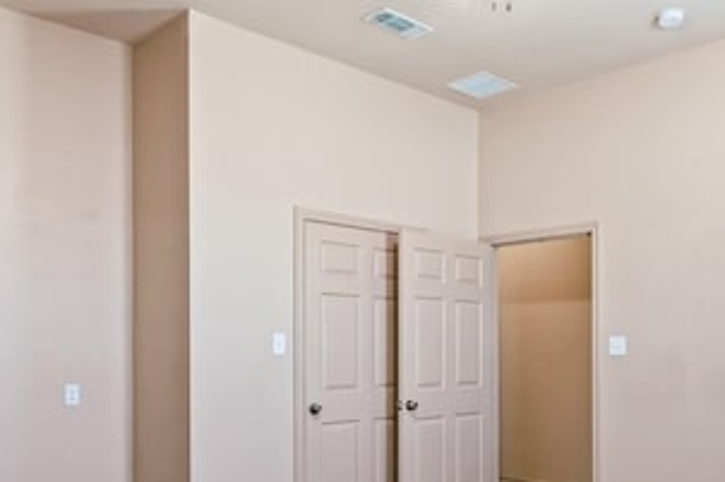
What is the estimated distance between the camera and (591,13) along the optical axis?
386 centimetres

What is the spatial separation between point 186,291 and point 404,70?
192 centimetres

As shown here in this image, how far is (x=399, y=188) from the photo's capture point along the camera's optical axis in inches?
200

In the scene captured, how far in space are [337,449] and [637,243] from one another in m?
2.22

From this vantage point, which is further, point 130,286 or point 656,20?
point 130,286

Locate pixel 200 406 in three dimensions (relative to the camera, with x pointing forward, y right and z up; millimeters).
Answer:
(4083, -815, -873)

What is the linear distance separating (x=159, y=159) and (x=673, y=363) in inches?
122

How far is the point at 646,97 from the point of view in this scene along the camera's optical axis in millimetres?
4407

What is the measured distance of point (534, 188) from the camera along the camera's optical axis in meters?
5.06

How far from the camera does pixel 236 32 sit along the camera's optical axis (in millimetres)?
4439

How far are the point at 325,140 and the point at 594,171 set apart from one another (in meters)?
1.68

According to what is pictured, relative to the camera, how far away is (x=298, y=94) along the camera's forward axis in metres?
4.66

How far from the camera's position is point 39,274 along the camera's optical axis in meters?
4.39

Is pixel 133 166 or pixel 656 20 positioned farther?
pixel 133 166

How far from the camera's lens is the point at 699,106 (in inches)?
162

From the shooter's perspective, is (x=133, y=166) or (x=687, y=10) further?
(x=133, y=166)

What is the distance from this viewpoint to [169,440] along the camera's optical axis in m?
4.22

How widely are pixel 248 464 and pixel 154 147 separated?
1.82 meters

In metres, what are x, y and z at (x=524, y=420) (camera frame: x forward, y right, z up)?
(6.40, 1.43, -1.59)

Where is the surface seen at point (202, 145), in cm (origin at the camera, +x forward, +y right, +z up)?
(426, -80, 49)

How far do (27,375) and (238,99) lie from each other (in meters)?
1.82
